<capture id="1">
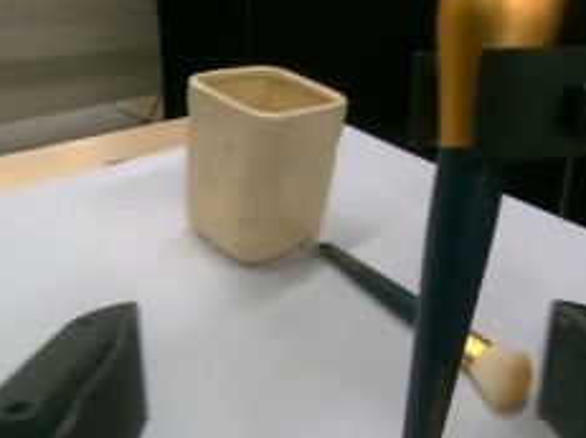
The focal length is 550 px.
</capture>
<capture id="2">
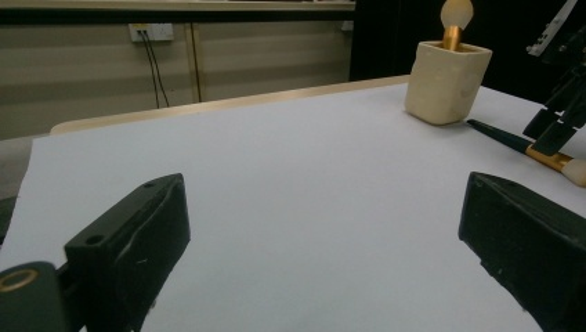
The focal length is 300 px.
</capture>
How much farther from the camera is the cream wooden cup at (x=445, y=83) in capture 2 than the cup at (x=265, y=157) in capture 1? 0.094 metres
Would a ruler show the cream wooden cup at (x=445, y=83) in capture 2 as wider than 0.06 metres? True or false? true
